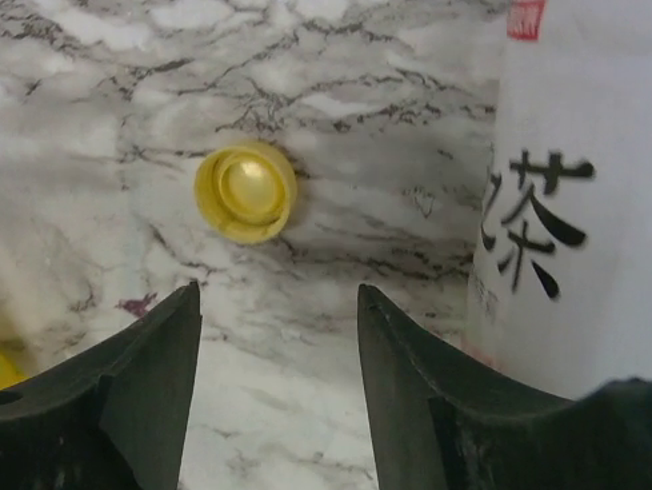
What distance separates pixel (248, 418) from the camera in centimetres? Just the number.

21.0

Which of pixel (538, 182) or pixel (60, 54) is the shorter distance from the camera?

pixel (538, 182)

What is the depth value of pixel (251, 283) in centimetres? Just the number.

18.1

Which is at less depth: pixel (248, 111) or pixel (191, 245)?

pixel (248, 111)

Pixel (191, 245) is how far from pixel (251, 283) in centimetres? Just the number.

2.5

